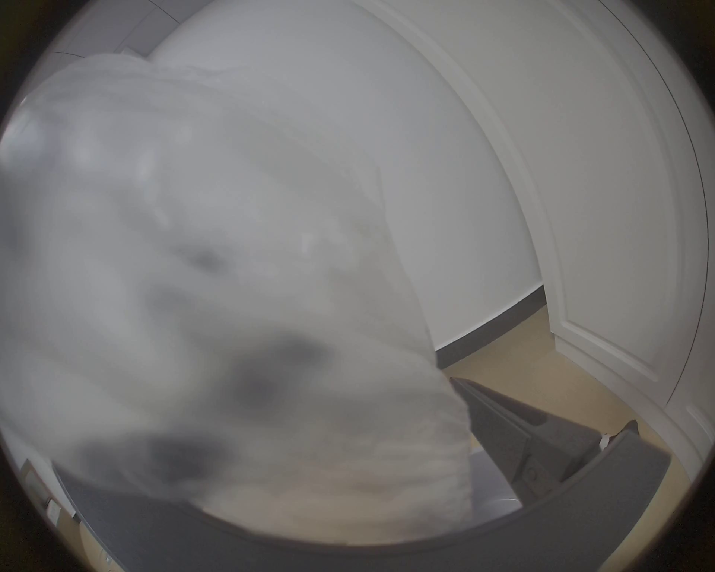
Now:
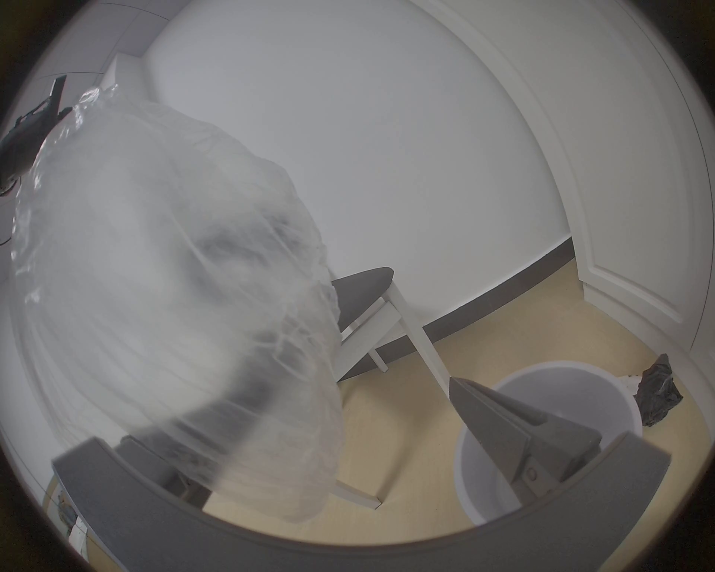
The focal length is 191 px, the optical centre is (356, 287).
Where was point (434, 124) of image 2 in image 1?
[412, 170]
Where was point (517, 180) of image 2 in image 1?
[492, 229]
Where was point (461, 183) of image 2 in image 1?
[435, 231]
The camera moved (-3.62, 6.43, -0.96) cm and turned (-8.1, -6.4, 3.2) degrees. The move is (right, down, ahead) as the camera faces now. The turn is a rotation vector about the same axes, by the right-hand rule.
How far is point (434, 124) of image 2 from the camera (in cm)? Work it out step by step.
Same point in image 1: (412, 170)
Lens distortion: too large to triangulate
Depth by eye ≈ 46.1 cm
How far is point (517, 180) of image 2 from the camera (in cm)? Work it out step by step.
Same point in image 1: (492, 229)
Lens distortion: too large to triangulate
Depth by eye ≈ 47.4 cm
